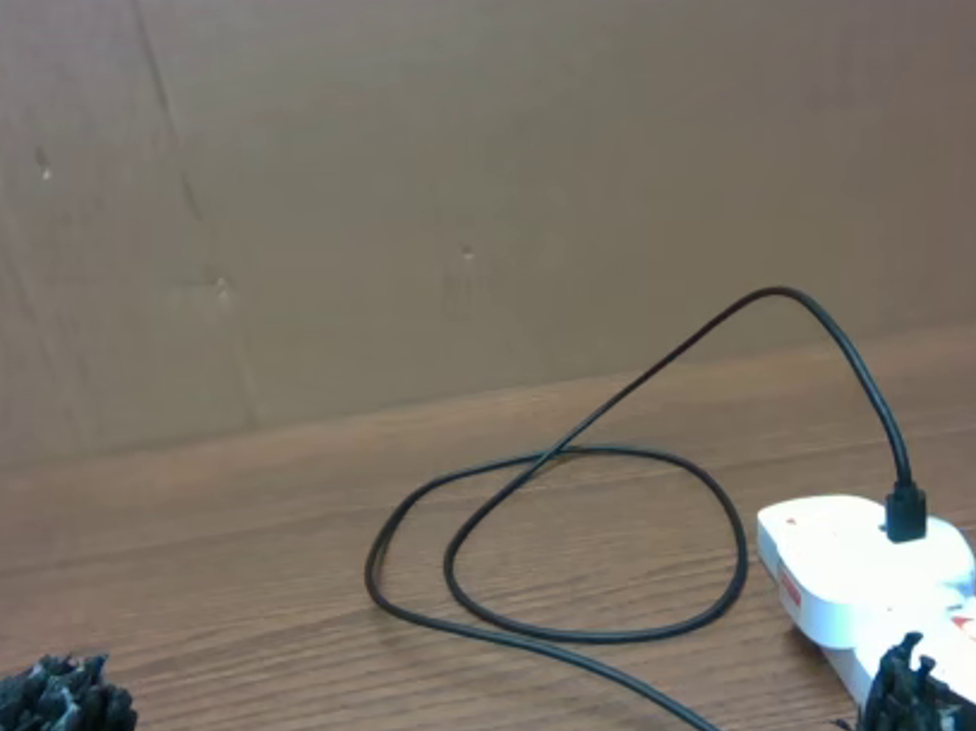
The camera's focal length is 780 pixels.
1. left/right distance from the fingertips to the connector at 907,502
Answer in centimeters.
15.9 cm to the right.
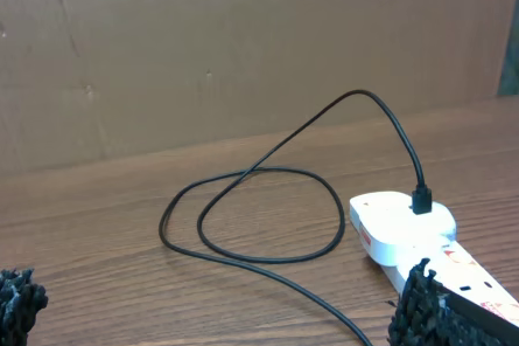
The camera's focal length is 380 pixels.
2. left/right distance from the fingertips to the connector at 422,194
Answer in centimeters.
15.9 cm to the right.
